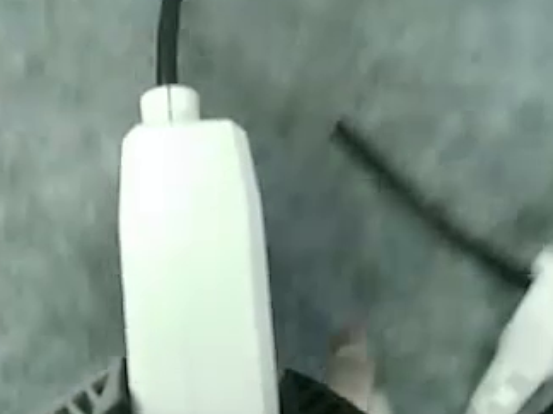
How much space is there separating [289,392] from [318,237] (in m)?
0.033

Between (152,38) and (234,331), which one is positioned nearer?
(234,331)

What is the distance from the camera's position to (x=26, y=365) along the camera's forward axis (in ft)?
0.432

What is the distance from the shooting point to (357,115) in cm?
14.6

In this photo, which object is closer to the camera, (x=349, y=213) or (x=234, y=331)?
(x=234, y=331)

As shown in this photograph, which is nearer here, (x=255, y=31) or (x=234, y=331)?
(x=234, y=331)

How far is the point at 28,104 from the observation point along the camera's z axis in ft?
0.441

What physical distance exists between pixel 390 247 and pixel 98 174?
0.055 meters

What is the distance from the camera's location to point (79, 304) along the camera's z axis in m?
0.134

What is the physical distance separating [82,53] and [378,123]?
5.5 centimetres

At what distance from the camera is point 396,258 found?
145 millimetres

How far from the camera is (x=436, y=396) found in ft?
0.470

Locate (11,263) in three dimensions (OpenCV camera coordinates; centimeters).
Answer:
(-4.7, 1.0, 13.2)

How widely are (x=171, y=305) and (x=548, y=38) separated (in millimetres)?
92

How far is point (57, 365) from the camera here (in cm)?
13.3

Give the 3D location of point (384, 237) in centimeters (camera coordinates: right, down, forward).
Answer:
(2.0, 0.6, 14.5)

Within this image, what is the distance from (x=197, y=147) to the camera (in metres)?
0.116

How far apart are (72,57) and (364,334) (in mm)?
73

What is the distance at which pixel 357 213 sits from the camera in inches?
5.69

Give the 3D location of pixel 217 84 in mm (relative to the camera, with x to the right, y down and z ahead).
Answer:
(-11, -22, 141)
